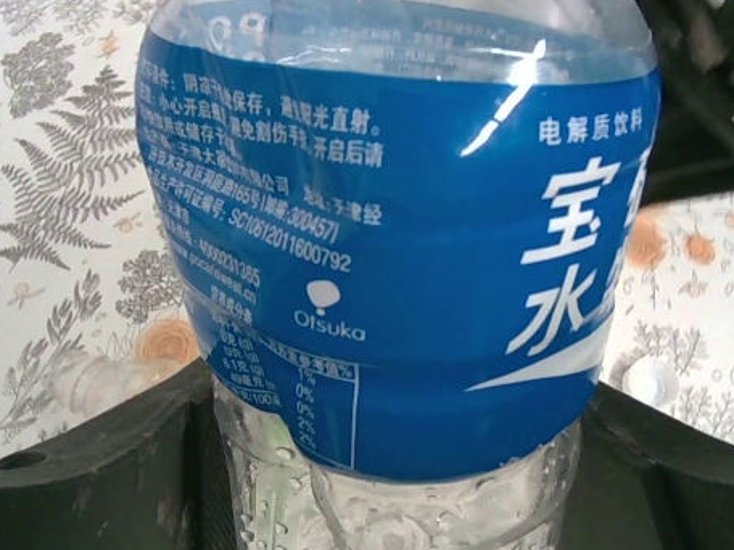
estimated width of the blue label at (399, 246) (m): 0.055
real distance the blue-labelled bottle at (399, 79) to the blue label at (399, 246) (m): 0.015
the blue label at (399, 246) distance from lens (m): 0.060
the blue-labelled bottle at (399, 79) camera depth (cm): 5.6
